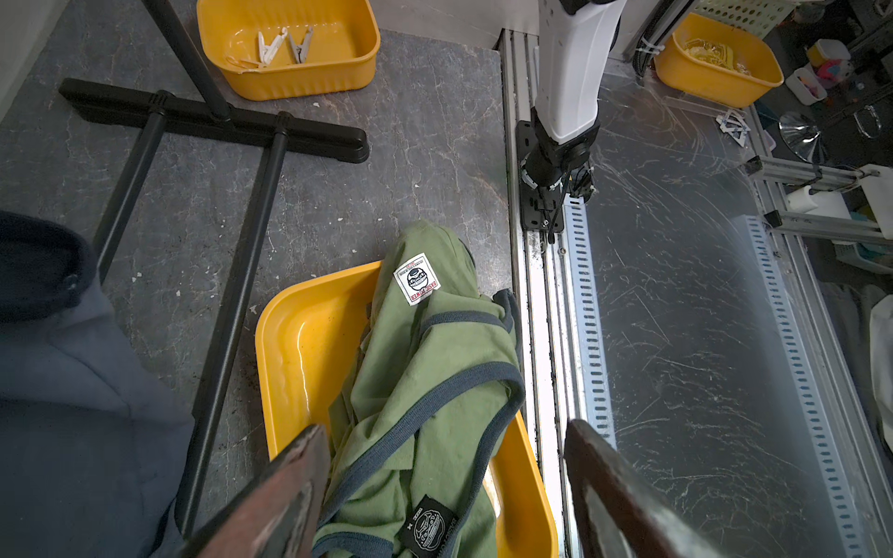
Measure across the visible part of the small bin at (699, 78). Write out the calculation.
Real span ≈ 24.3 cm
Opposite edges: (666, 44), (780, 84)
Apparent span = sqrt((780 - 666)^2 + (84 - 44)^2) = 121 px
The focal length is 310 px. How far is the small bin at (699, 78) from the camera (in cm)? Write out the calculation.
Depth = focal length * real span / apparent span = 310 * 24.3 / 121 = 62.3 cm
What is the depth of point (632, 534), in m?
0.062
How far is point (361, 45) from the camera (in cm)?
54.2
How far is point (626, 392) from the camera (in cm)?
44.9
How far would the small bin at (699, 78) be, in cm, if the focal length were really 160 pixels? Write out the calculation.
Depth = focal length * real span / apparent span = 160 * 24.3 / 121 = 32.1 cm
